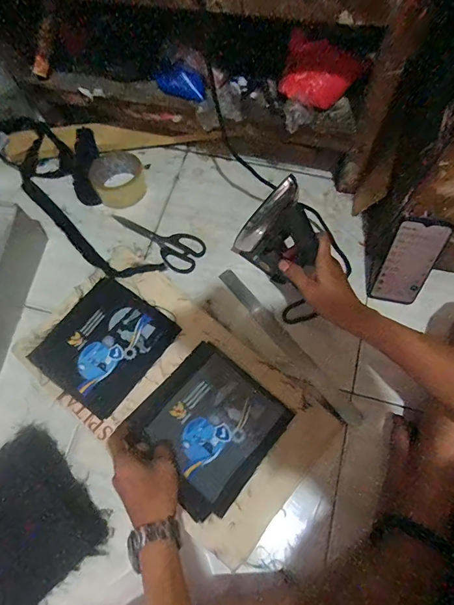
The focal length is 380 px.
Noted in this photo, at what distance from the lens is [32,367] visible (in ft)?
1.929

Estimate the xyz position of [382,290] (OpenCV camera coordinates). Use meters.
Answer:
(0.248, -0.019, 0.606)

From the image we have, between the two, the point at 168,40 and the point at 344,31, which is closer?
the point at 344,31

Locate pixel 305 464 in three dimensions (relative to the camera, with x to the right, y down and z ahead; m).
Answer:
(0.110, 0.228, 0.531)

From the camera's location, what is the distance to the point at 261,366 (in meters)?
0.565

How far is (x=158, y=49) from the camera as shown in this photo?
1.891 feet

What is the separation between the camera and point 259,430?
54.1 cm

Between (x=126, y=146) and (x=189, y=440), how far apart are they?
0.553 m

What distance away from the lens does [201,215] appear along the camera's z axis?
697mm

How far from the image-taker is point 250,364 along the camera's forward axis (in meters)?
0.567

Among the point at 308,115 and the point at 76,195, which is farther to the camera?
the point at 76,195

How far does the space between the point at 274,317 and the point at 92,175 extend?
435 millimetres

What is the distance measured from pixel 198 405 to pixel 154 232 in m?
0.323

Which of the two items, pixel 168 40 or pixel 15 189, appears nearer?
pixel 168 40

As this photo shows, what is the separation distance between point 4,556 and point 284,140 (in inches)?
28.69

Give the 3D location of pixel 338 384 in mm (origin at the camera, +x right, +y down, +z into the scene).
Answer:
(168, 124, 571)

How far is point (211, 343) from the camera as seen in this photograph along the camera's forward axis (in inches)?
22.94

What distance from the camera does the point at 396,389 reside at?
1.861 ft

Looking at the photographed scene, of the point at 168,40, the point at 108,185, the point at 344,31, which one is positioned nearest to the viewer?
the point at 344,31

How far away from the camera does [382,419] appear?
55.1 cm

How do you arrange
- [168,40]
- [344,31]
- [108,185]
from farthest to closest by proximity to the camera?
[108,185]
[168,40]
[344,31]

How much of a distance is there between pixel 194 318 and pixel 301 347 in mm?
174

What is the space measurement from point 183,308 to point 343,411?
28.7 cm
